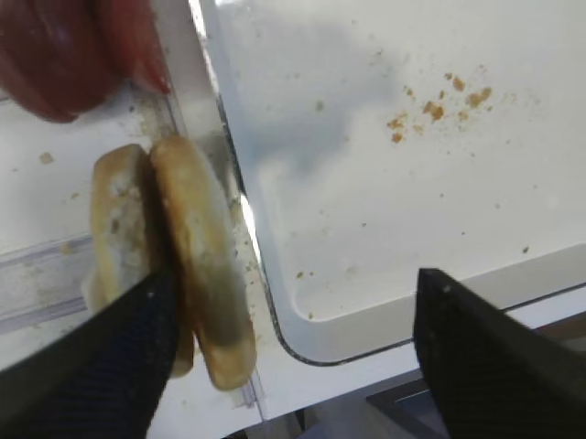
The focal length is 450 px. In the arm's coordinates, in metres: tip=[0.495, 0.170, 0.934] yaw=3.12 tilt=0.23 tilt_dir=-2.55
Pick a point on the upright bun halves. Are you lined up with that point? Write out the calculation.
Upright bun halves: at (197, 257)
Spot straight below the gripper: (253, 206)
Offset right in the picture ≈ -0.026 m
Offset up in the picture ≈ 0.010 m (as if seen from straight overhead; perspective puts the point's pixel below the landing spot)
Picture right, in the arm's axes = (cos(yaw), sin(yaw)) = (cos(3.12), sin(3.12)) = (-1.000, 0.022)
Picture up, in the arm's axes = (-sin(yaw), cos(yaw)) = (-0.022, -1.000)
Move = offset right × picture right + offset up × picture up = -0.026 × (-1.000, 0.022) + 0.010 × (-0.022, -1.000) = (0.026, -0.011) m
Goal = tip + move = (0.495, 0.170) + (0.026, -0.011) = (0.521, 0.159) m
Distance to move = √(0.026² + (-0.011)²) = 0.028 m
Lined up (within 0.02 m)? 0.028 ≥ 0.02, so no
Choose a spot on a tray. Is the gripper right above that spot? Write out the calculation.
Tray: at (366, 330)
Spot straight below the gripper: (253, 206)
Offset right in the picture ≈ 0.057 m
Offset up in the picture ≈ -0.069 m
Picture right, in the arm's axes = (cos(yaw), sin(yaw)) = (cos(3.12), sin(3.12)) = (-1.000, 0.022)
Picture up, in the arm's axes = (-sin(yaw), cos(yaw)) = (-0.022, -1.000)
Move = offset right × picture right + offset up × picture up = 0.057 × (-1.000, 0.022) + (-0.069) × (-0.022, -1.000) = (-0.055, 0.070) m
Goal = tip + move = (0.495, 0.170) + (-0.055, 0.070) = (0.440, 0.240) m
Distance to move = √((-0.055)² + 0.070²) = 0.089 m
Lined up (within 0.02 m)? 0.089 ≥ 0.02, so no
